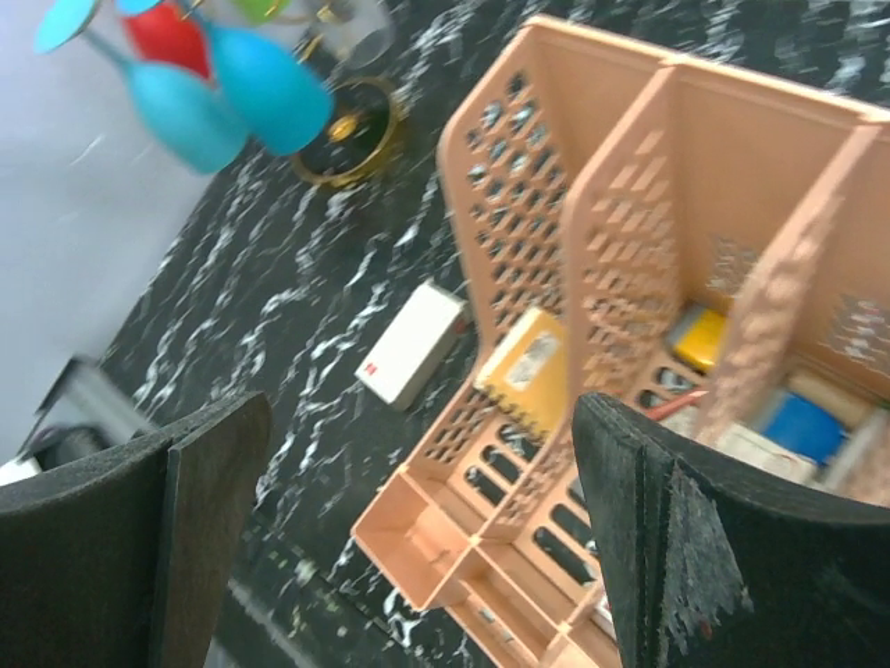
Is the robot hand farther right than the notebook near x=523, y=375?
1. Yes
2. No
2

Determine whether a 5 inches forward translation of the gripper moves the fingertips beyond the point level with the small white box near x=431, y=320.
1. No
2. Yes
1

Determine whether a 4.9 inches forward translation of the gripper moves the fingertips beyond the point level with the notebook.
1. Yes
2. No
2

